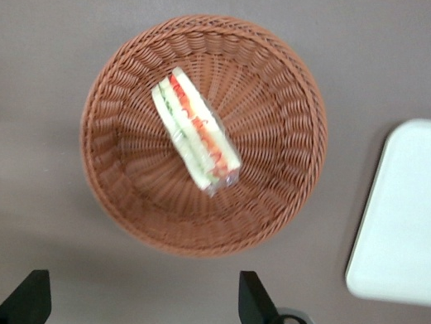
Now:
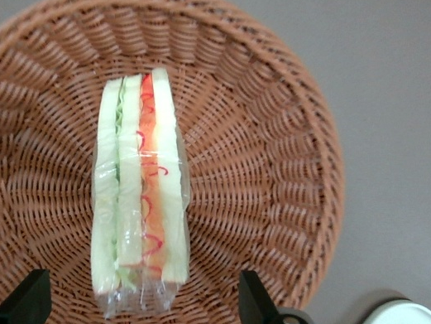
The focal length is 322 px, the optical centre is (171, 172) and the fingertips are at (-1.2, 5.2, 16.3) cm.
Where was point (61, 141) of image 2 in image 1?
[142, 135]
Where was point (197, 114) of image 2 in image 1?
[208, 80]
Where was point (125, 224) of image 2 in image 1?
[200, 154]
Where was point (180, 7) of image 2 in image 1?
[171, 33]
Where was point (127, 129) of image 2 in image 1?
[177, 110]
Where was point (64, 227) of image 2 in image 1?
[167, 182]
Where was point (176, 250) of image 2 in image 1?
[229, 154]
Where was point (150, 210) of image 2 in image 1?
[208, 143]
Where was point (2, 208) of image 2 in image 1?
[130, 188]
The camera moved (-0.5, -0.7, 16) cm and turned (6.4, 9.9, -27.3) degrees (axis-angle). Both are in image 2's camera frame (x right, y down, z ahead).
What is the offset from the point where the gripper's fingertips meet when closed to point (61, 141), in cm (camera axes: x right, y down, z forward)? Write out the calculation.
In image 1: (142, 135)
Lens distortion: small
Without the rotation = (142, 135) rotated by (-6.4, -9.9, 27.3) degrees = (99, 147)
Parallax in x = 99 - 61 = 38 px
Pixels from centre = 99 - 171 = -72 px
Depth = (focal length * move right - pixels from centre * move ahead) / parallax = (322 * (-0.5) - (-72) * 16) / 38 = (-161 - (-1152)) / 38 = 991 / 38 = 26.1 cm
Right of the camera = (x - centre x) * depth / focal length = (61 - 171) * 26.1 / 322 = -8.9 cm
Down from the camera = (y - centre y) * depth / focal length = (141 - 172) * 26.1 / 322 = -2.5 cm
Offset = (right, down, depth) - fingertips = (-8.9, -2.5, 26.1) - (-1.2, 5.2, 16.3) = (-7.7, -7.7, 9.8) cm
Is that point where the fingertips would close? no
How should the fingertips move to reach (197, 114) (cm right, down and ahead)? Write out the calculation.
In image 1: (208, 80)
Lens distortion: small
Without the rotation = (208, 80) rotated by (-6.4, -9.9, 27.3) degrees = (182, 131)
Parallax in y = 131 - 114 = 17 px
Pixels from centre = 131 - 172 = -41 px
Depth = (focal length * move down - pixels from centre * move ahead) / parallax = (322 * (-0.7) - (-41) * 16) / 17 = (-225.4 - (-656)) / 17 = 430.6 / 17 = 25.3 cm
Right of the camera = (x - centre x) * depth / focal length = (197 - 171) * 25.3 / 322 = 2.0 cm
Down from the camera = (y - centre y) * depth / focal length = (114 - 172) * 25.3 / 322 = -4.6 cm
Offset = (right, down, depth) - fingertips = (2.0, -4.6, 25.3) - (-1.2, 5.2, 16.3) = (3.2, -9.8, 9.0) cm
Is that point where the fingertips would close? no
